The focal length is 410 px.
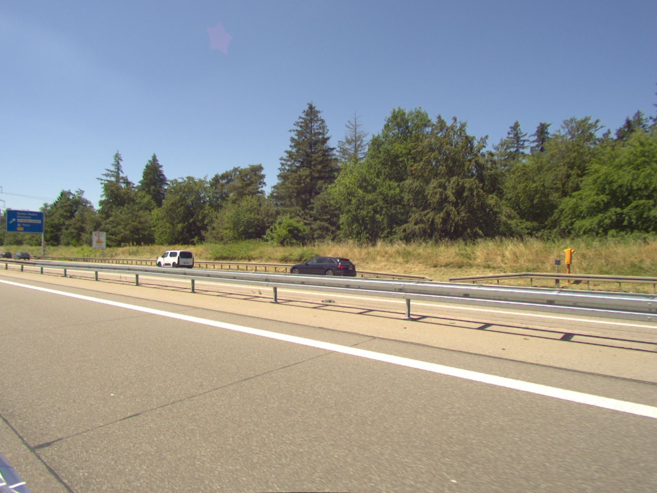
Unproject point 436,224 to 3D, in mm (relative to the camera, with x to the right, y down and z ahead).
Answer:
(11220, -2243, 43388)

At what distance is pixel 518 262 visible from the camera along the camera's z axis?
26896mm

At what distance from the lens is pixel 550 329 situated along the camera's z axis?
25.4 feet

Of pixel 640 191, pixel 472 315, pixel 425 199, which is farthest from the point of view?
pixel 425 199

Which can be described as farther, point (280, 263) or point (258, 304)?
point (280, 263)

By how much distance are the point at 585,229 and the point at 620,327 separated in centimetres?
2938

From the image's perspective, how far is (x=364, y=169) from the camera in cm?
5108

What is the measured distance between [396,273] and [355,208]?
17.0m

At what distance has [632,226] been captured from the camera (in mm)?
32495

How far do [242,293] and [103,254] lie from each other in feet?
213

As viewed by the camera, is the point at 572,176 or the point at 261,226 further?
the point at 261,226

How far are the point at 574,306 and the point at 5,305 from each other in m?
12.9

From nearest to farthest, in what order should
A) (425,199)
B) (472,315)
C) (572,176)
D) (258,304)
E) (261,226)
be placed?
1. (472,315)
2. (258,304)
3. (572,176)
4. (425,199)
5. (261,226)

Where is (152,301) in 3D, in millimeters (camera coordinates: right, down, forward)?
(-4951, 1503, 11305)

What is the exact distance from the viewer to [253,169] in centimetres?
7285

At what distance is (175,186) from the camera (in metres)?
76.9

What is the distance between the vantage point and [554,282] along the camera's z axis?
24.4 meters

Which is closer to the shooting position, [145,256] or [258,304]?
[258,304]

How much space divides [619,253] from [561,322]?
20.0m

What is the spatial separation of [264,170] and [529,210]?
46953mm

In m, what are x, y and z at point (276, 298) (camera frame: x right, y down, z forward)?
(-1.58, 1.55, 12.44)

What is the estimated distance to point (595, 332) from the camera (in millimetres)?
7398

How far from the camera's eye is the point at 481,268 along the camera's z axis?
91.2 ft
